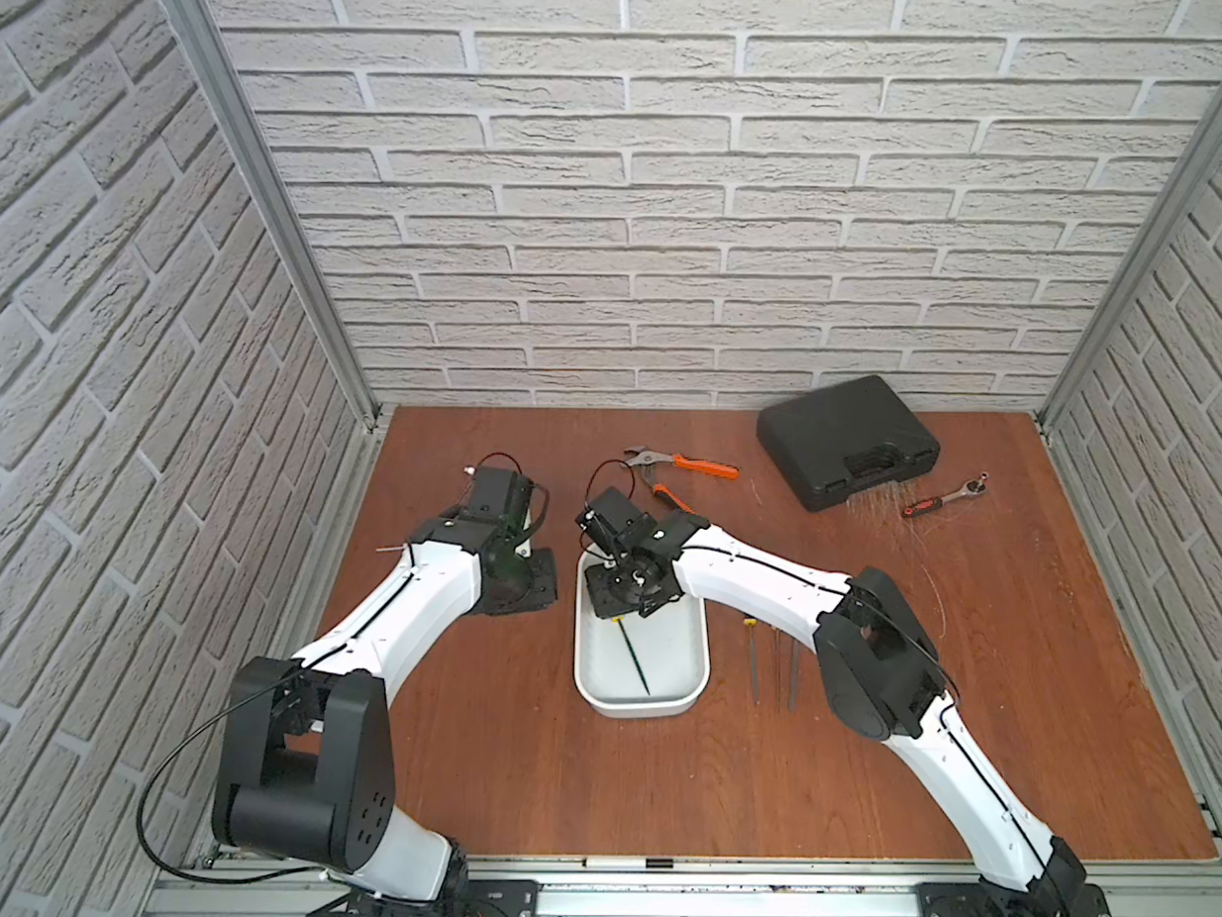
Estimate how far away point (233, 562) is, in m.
0.897
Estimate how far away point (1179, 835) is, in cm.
82.1
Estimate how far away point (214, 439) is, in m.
0.853
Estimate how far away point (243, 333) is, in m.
0.912
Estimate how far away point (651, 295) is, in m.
1.096
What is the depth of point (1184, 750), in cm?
92.7
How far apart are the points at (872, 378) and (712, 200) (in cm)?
42.2
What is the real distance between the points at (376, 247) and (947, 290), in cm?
84.5
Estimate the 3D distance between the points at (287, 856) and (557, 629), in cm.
53.1
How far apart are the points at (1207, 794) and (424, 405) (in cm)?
127.2
